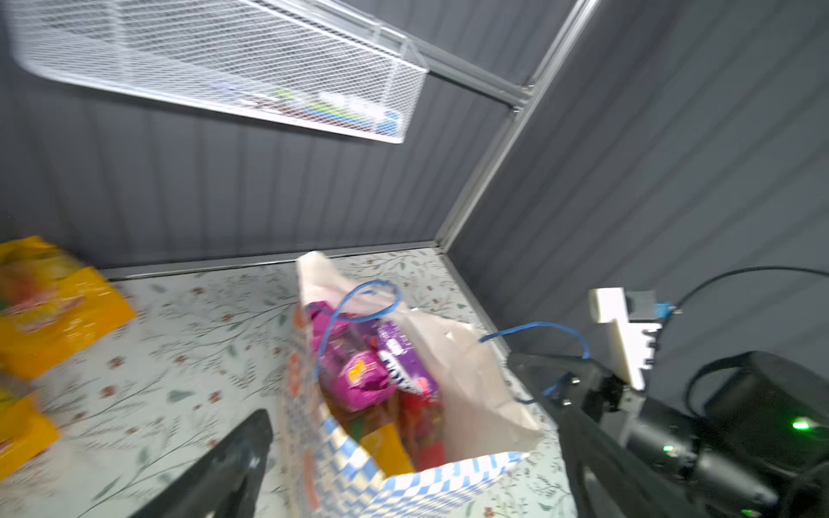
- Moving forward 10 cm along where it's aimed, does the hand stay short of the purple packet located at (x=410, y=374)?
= Yes
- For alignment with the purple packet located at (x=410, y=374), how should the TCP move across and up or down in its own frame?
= Left by 0.3 cm / down by 23.1 cm
